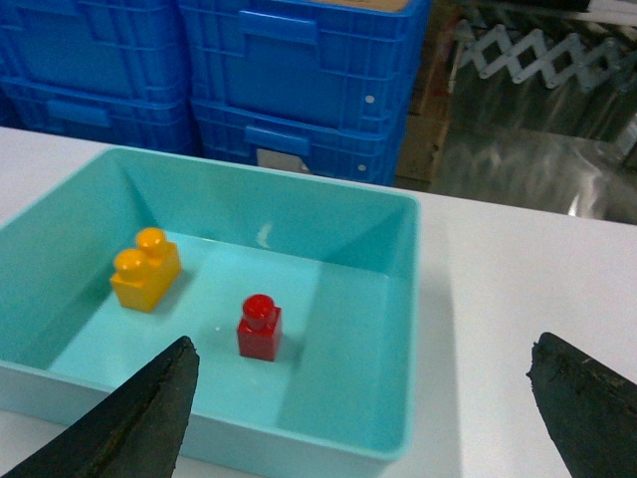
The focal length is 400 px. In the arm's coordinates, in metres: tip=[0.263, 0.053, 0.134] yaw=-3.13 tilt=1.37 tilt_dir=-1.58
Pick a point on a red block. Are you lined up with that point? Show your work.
Red block: pixel (260, 329)
Spot straight below the gripper: below the picture
Error right in the picture ≈ -0.047 m
Error up in the picture ≈ 0.139 m
Picture right, in the arm's axes = (cos(yaw), sin(yaw)) = (cos(-3.13), sin(-3.13)) = (-1.000, -0.012)
Picture up, in the arm's axes = (-sin(yaw), cos(yaw)) = (0.012, -1.000)
Move = error right × picture right + error up × picture up = -0.047 × (-1.000, -0.012) + 0.139 × (0.012, -1.000) = (0.049, -0.138) m
New position = tip + move = (0.263, 0.053) + (0.049, -0.138) = (0.312, -0.085) m
Length of the move = √(0.049² + (-0.138)²) = 0.146 m
Lined up (within 0.02 m)? 0.146 ≥ 0.02, so no
